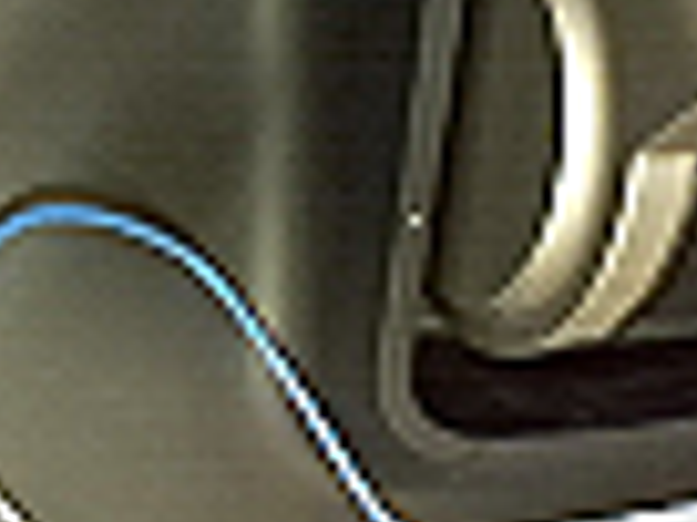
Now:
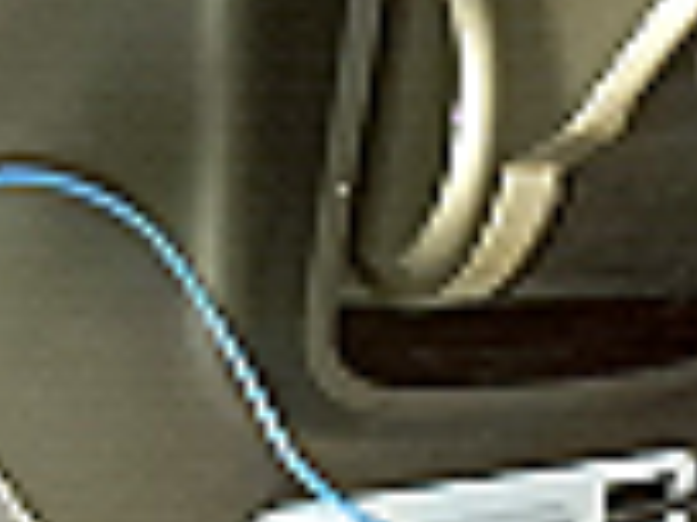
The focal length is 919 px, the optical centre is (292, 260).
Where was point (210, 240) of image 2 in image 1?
[272, 278]
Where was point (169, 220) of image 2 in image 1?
[226, 257]
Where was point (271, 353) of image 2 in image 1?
[343, 399]
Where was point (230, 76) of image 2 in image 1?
[290, 92]
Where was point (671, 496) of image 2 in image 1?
out of view
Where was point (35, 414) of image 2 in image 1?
[81, 477]
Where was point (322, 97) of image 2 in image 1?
[398, 114]
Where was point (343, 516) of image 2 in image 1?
out of view
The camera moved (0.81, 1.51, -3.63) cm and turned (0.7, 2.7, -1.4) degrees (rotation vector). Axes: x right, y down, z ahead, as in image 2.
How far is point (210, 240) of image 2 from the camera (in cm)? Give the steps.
Same point in image 1: (272, 278)
Lens distortion: small
Without the rotation = (272, 278) rotated by (-0.7, -2.7, 1.4) degrees = (228, 288)
Disparity in y = 288 − 240 = 48 px
Pixels from centre = 288 − 260 = 28 px
Depth = (focal length × move down − pixels from centre × move ahead) ÷ disparity = (919 × 1.51 − 28 × (-3.63)) ÷ 48 = (1387.69 − (-101.64)) ÷ 48 = 1489.33 ÷ 48 = 31.0 cm
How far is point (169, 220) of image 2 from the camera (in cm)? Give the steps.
Same point in image 1: (226, 257)
Lens distortion: small
Without the rotation = (226, 257) rotated by (-0.7, -2.7, 1.4) degrees = (182, 266)
Disparity in y = 266 − 220 = 46 px
Pixels from centre = 266 − 260 = 6 px
Depth = (focal length × move down − pixels from centre × move ahead) ÷ disparity = (919 × 1.51 − 6 × (-3.63)) ÷ 46 = (1387.69 − (-21.78)) ÷ 46 = 1409.47 ÷ 46 = 30.6 cm
